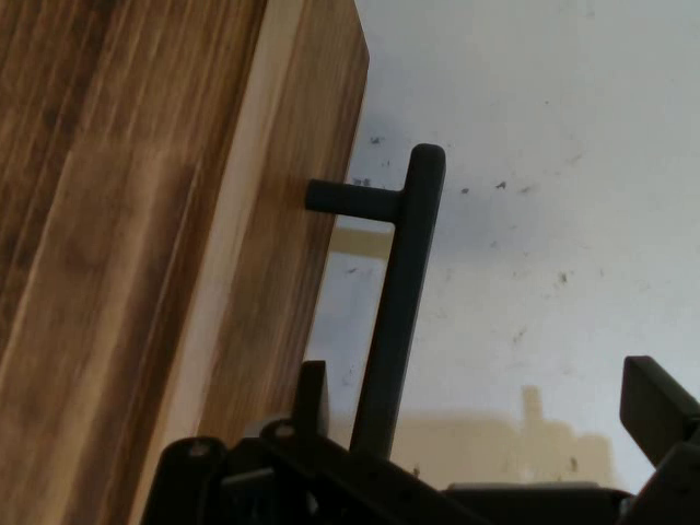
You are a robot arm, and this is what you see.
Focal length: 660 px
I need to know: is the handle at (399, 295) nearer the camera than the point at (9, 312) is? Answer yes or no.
no
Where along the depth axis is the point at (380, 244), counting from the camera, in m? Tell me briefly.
Roughly 0.346 metres.
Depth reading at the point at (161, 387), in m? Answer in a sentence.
The depth is 0.212 metres.
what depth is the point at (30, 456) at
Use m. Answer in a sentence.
That's 0.203 metres.
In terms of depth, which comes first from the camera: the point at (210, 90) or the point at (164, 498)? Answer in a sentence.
The point at (164, 498) is nearer.
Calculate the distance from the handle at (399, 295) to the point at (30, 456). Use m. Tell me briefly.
Around 0.139 metres.
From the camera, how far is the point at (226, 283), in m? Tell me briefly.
Roughly 0.225 metres from the viewpoint.
